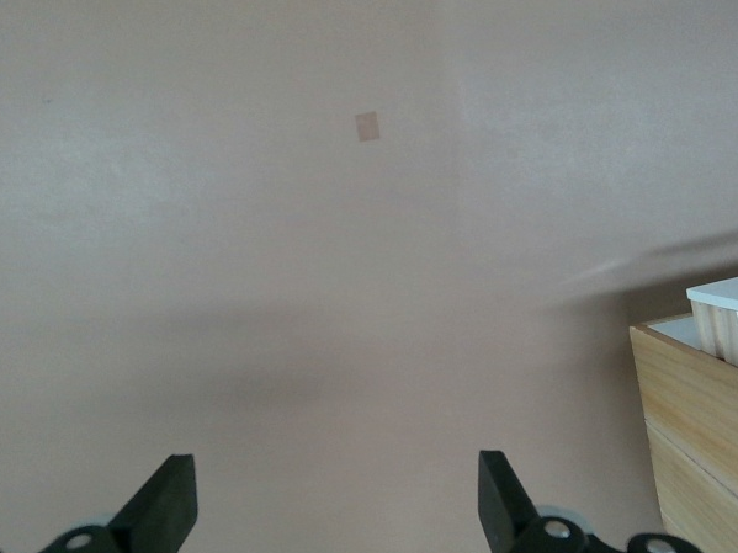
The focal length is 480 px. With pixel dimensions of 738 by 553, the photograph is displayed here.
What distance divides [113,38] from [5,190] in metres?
0.224

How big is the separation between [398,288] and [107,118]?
1.273ft

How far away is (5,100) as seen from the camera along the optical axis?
1.814 feet

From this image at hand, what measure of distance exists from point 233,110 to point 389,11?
0.202 meters

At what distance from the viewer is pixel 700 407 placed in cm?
43.2

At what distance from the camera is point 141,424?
59.7 centimetres

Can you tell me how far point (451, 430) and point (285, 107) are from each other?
0.422 metres

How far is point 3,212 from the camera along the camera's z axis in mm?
572

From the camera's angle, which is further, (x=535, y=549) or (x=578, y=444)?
(x=578, y=444)

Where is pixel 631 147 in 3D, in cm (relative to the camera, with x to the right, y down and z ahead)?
(28.3, -14.0, 51.3)

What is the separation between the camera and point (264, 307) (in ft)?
1.856

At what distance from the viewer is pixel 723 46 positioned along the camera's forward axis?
49.3 centimetres

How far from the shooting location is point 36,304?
58.5 centimetres

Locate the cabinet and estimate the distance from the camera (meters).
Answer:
(701, 416), 0.434 meters

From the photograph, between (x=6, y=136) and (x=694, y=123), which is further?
(x=6, y=136)

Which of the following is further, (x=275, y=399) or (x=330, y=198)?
(x=275, y=399)

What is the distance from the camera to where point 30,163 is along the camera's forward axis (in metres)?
0.562

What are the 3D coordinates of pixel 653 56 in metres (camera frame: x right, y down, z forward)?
(0.299, -0.232, 0.499)
